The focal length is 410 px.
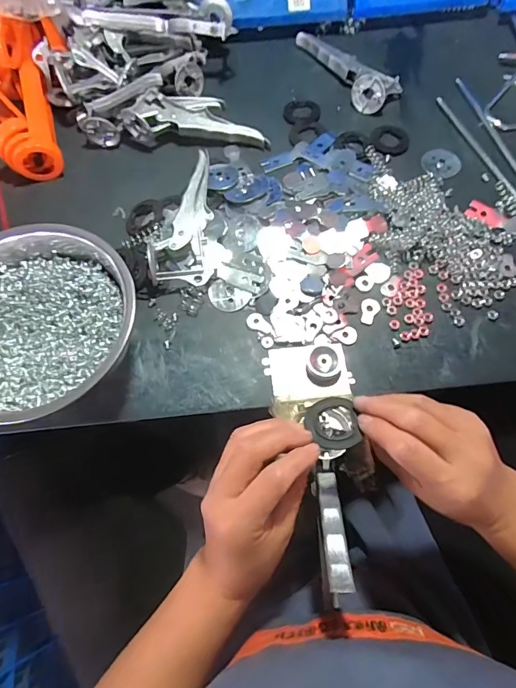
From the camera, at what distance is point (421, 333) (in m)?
0.420

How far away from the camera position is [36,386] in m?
0.366

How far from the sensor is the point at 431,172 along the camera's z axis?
50.1 cm

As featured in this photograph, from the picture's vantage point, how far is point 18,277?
401mm

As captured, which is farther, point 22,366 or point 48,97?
point 48,97

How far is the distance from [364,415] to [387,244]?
0.725 ft

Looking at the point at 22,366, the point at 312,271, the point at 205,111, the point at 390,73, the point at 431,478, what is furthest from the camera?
the point at 390,73

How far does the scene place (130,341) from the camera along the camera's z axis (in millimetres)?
423

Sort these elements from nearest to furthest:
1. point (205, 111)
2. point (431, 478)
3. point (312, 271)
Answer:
point (431, 478) < point (312, 271) < point (205, 111)

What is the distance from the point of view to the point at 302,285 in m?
0.429

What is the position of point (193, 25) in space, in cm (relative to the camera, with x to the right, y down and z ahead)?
(-7.8, -38.5, 49.7)

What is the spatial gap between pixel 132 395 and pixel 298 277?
0.206 metres

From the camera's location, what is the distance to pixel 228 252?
1.470 feet

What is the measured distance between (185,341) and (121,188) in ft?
0.730

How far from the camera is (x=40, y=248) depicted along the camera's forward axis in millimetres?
417

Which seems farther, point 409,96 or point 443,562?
point 409,96

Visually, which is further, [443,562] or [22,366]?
[443,562]

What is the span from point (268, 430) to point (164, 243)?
0.792 feet

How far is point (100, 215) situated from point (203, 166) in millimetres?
135

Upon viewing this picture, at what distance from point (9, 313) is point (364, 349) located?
1.146 feet

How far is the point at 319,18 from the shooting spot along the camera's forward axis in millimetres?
580

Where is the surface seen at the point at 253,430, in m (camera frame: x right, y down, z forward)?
(-0.003, 0.063, 0.300)

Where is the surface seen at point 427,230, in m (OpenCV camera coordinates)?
(0.188, -0.125, 0.454)
